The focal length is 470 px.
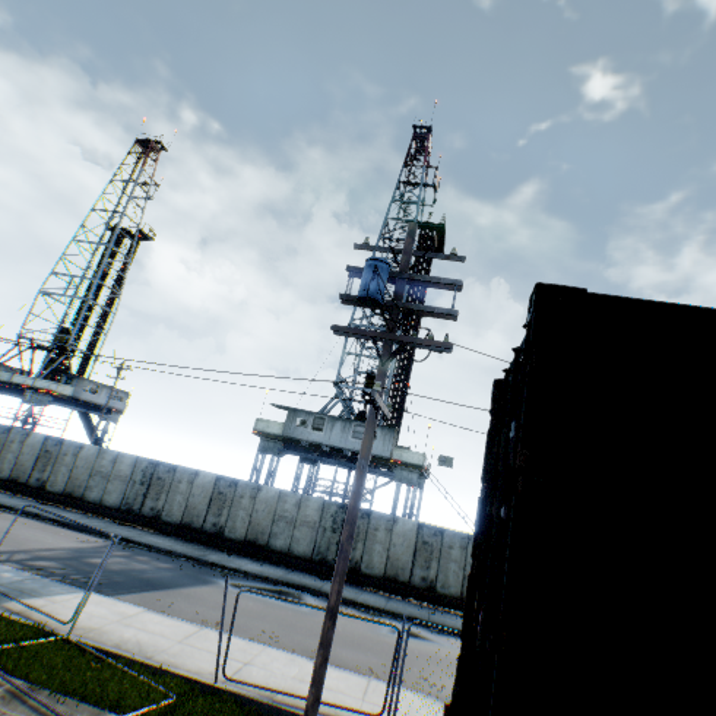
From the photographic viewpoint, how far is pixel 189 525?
83.7 feet

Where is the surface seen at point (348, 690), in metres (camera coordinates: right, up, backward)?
(-0.19, -7.90, -11.74)

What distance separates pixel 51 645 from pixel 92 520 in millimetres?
15869

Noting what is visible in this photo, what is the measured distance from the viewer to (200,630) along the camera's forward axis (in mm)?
13512

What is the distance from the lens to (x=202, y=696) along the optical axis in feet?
32.9

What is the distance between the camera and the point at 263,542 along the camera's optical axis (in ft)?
80.8

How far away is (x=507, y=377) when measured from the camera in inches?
162

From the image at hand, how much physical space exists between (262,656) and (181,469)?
15.6 m

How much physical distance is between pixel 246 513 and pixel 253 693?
49.2 feet

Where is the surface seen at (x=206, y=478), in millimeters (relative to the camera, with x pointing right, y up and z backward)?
(-8089, -6440, -26066)

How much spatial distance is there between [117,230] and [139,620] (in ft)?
145

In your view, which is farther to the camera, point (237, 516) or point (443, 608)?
point (237, 516)

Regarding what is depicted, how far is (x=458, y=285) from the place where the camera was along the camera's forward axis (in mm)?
8910

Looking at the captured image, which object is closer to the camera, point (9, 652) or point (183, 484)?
point (9, 652)

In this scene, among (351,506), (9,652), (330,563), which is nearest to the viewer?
(351,506)

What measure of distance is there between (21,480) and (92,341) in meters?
24.0

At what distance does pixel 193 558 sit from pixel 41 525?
7256 millimetres

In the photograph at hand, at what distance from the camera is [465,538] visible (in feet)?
75.5

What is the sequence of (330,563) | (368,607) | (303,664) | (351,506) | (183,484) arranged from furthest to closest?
(183,484) → (330,563) → (368,607) → (303,664) → (351,506)

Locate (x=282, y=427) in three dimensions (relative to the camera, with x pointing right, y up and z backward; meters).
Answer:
(-4.64, -4.29, -29.86)

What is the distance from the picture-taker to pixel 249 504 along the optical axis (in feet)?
82.9

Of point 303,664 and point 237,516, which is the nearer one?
point 303,664

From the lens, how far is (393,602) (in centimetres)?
2139
